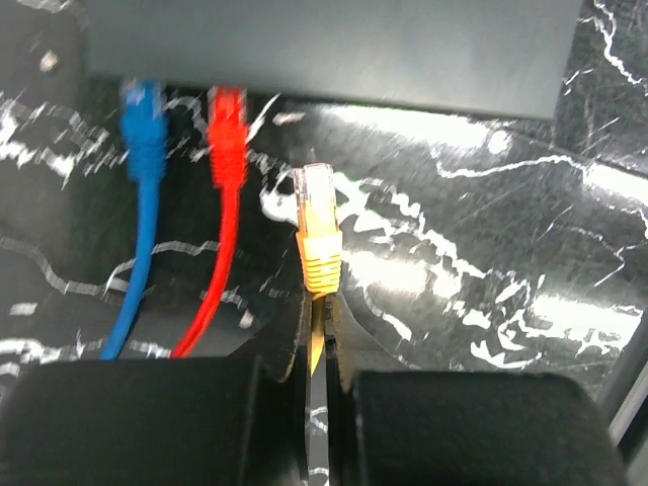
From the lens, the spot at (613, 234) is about 0.187 metres away.
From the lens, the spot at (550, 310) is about 0.196 metres away.
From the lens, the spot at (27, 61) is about 0.142 metres away.
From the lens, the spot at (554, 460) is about 0.030 metres away.
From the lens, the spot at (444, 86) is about 0.134 metres away.
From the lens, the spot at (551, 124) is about 0.168 metres away.
